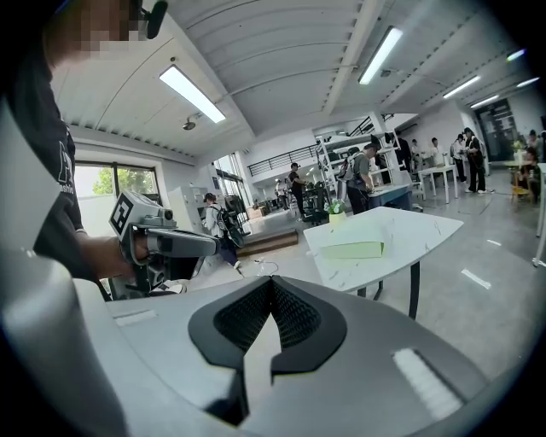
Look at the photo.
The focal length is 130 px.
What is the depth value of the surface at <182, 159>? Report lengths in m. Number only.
2.75
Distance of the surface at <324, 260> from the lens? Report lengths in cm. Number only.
51
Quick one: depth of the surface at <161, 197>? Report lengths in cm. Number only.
227
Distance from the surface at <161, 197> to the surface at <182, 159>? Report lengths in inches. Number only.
45
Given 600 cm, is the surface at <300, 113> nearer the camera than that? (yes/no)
Yes
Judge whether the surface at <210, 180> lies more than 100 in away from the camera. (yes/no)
Yes
